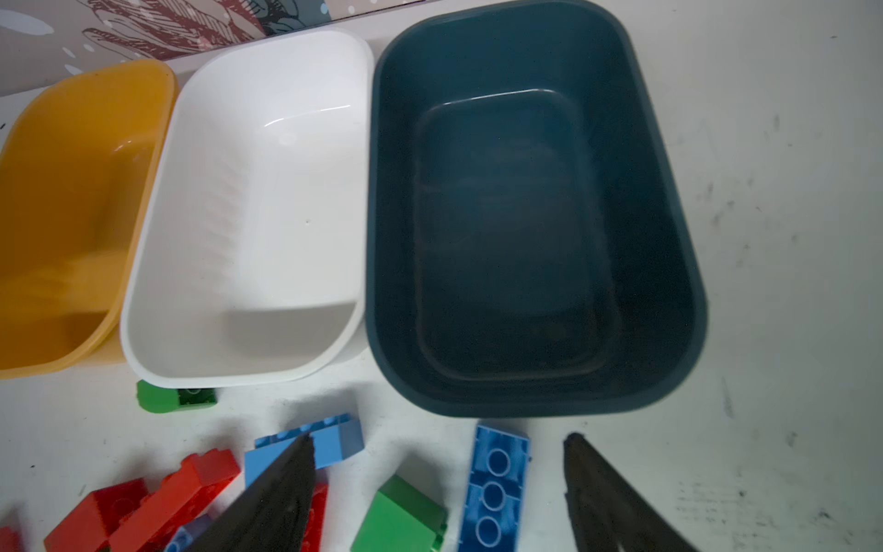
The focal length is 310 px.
What would it take, sideways and vertically, for the arm to point at the mustard yellow plastic tub located at (84, 142)? Give it in cm. Just the number. Count right and up as positive.
-34.1, 5.7

I'm aiming for the green brick located at (157, 399): left or right from here?
left

Determine the axial distance between the fingertips and the mustard yellow plastic tub located at (84, 142). Give it in cm. Just the number.
26.2

